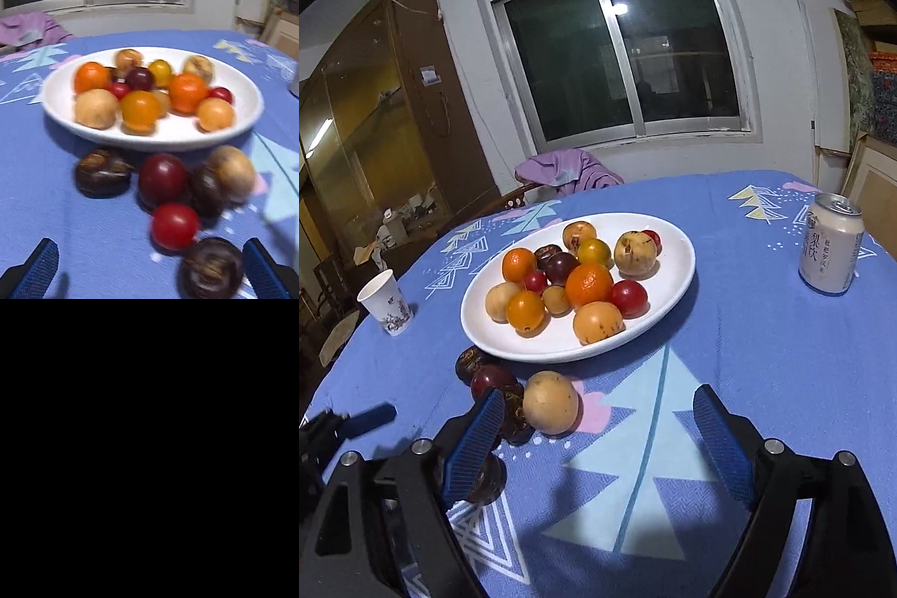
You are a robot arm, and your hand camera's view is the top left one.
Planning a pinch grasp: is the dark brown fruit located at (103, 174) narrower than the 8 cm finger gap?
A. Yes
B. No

A

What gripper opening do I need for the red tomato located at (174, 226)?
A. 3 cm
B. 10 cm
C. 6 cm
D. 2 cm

A

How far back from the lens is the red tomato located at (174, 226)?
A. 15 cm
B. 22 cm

A

